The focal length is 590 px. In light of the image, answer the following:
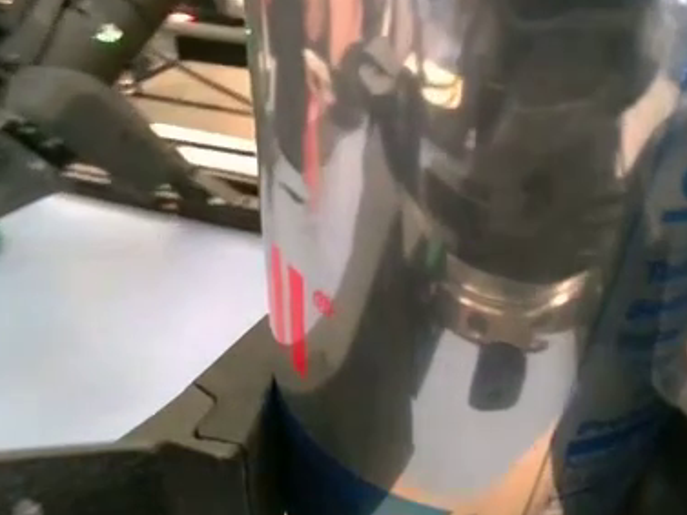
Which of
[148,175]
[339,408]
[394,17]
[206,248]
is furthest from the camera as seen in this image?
[206,248]

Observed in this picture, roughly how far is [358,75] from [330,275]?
21 mm

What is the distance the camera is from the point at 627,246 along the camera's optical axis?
0.169 ft

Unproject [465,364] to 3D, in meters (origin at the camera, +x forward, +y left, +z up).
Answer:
(0.059, -0.012, -0.011)

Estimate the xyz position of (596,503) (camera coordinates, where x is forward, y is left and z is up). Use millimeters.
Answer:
(74, -33, -32)

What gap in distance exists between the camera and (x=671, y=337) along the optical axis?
5.8cm

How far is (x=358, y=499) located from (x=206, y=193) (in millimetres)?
505

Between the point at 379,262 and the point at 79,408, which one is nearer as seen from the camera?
the point at 379,262

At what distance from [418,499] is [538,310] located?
29mm

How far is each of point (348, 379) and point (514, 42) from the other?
39 mm

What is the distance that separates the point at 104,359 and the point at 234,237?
6.66 inches

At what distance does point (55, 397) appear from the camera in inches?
15.07

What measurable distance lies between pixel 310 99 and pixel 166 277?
0.46m

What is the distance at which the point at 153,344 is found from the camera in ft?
1.40

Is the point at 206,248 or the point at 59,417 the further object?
the point at 206,248

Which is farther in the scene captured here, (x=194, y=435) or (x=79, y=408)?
(x=79, y=408)

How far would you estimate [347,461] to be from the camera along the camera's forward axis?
0.233 ft

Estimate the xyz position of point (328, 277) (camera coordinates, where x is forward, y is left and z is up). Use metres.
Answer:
(0.062, 0.001, -0.002)

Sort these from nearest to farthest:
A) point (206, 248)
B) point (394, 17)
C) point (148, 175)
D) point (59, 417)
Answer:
point (394, 17) → point (148, 175) → point (59, 417) → point (206, 248)

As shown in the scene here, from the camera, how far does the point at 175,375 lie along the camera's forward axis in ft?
1.32

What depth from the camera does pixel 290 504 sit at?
86 mm

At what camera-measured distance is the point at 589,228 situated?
50 mm

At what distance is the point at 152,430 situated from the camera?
0.219 feet
